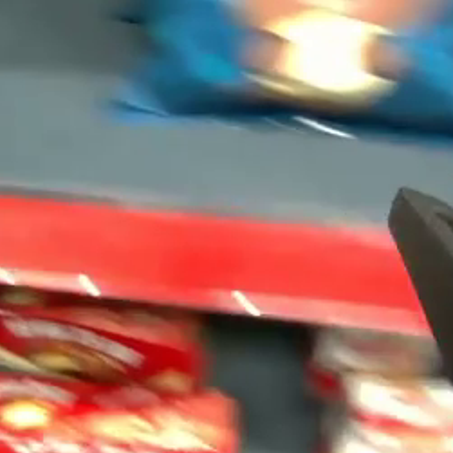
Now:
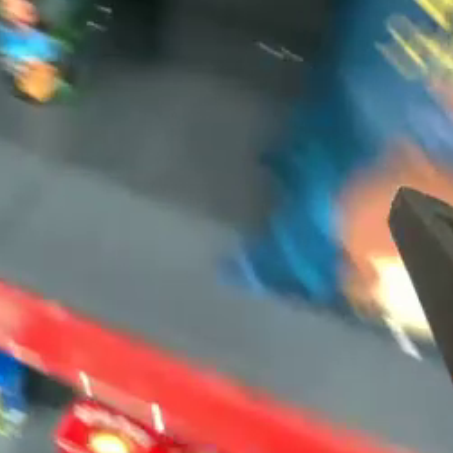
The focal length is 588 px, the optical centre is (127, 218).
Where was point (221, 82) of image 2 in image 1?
out of view
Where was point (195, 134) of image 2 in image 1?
[43, 10]
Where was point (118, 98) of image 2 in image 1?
out of view
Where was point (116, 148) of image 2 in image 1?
out of view
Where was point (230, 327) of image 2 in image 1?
[138, 157]
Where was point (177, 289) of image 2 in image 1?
[66, 136]
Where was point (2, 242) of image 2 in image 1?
out of view
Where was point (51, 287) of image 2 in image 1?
out of view
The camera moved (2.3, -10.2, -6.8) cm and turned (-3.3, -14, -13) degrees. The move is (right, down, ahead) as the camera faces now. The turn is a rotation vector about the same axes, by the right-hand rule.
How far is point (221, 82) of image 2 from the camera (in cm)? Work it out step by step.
Same point in image 1: out of view, so can't triangulate
Estimated depth ≈ 52.0 cm
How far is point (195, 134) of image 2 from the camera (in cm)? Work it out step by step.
Same point in image 1: (43, 10)
Lens distortion: small
Without the rotation = (43, 10) rotated by (3.3, 14, 13) degrees = (240, -27)
Parallax in y = -27 − 134 = -161 px
Pixels from centre = -27 − 218 = -245 px
Depth = (focal length × move down − pixels from centre × move ahead) ÷ parallax = (588 × (-10.2) − (-245) × (-6.8)) ÷ (-161) = (-5997.6 − 1666) ÷ (-161) = -7663.6 ÷ (-161) = 47.6 cm
